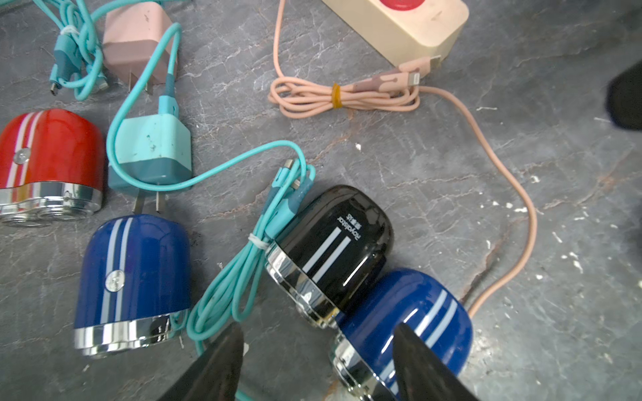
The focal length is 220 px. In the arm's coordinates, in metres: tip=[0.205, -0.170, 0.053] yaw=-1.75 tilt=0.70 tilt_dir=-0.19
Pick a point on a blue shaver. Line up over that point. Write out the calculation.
Blue shaver: pixel (132, 306)
Spot straight below the gripper: (318, 319)
Gap right in the image ≈ -0.094 m
Gap up in the image ≈ 0.005 m
Image right, in the arm's axes = (cos(yaw), sin(yaw)) = (cos(-1.75), sin(-1.75)) = (-0.178, -0.984)
Image up, in the arm's axes = (-sin(yaw), cos(yaw)) = (0.984, -0.178)
Move = gap right · image right + gap up · image up = -0.094 · (-0.178, -0.984) + 0.005 · (0.984, -0.178) = (0.022, 0.092) m
Goal = tip + move = (0.205, -0.170) + (0.022, 0.092) = (0.227, -0.078) m
Length of the move = √(0.022² + 0.092²) = 0.095 m
Lined up before the move (within 0.02 m)? 0.095 ≥ 0.02, so no
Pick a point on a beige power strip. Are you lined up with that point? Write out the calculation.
Beige power strip: pixel (411, 29)
Spot straight below the gripper: (318, 319)
Gap right in the image ≈ 0.065 m
Gap up in the image ≈ 0.169 m
Image right, in the arm's axes = (cos(yaw), sin(yaw)) = (cos(-1.75), sin(-1.75)) = (-0.178, -0.984)
Image up, in the arm's axes = (-sin(yaw), cos(yaw)) = (0.984, -0.178)
Move = gap right · image right + gap up · image up = 0.065 · (-0.178, -0.984) + 0.169 · (0.984, -0.178) = (0.155, -0.094) m
Goal = tip + move = (0.205, -0.170) + (0.155, -0.094) = (0.360, -0.264) m
Length of the move = √(0.155² + (-0.094)²) = 0.181 m
Lined up (within 0.02 m)? 0.181 ≥ 0.02, so no
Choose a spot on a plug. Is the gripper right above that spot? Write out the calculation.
Plug: pixel (137, 24)
Spot straight below the gripper: (318, 319)
Gap right in the image ≈ -0.128 m
Gap up in the image ≈ 0.181 m
Image right, in the arm's axes = (cos(yaw), sin(yaw)) = (cos(-1.75), sin(-1.75)) = (-0.178, -0.984)
Image up, in the arm's axes = (-sin(yaw), cos(yaw)) = (0.984, -0.178)
Move = gap right · image right + gap up · image up = -0.128 · (-0.178, -0.984) + 0.181 · (0.984, -0.178) = (0.201, 0.094) m
Goal = tip + move = (0.205, -0.170) + (0.201, 0.094) = (0.406, -0.076) m
Length of the move = √(0.201² + 0.094²) = 0.222 m
Lined up (within 0.02 m)? 0.222 ≥ 0.02, so no
